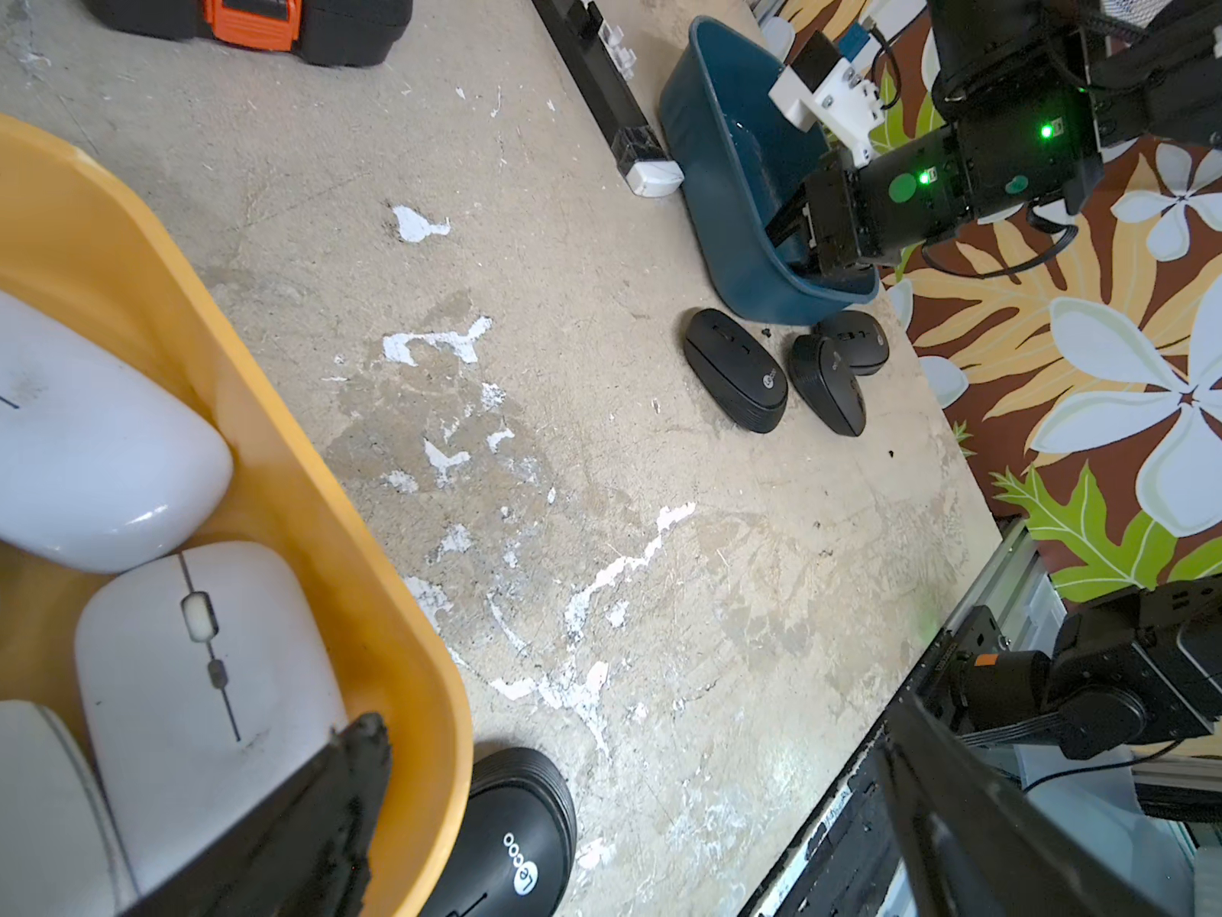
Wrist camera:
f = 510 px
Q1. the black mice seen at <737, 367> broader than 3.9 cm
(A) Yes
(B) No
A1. (A)

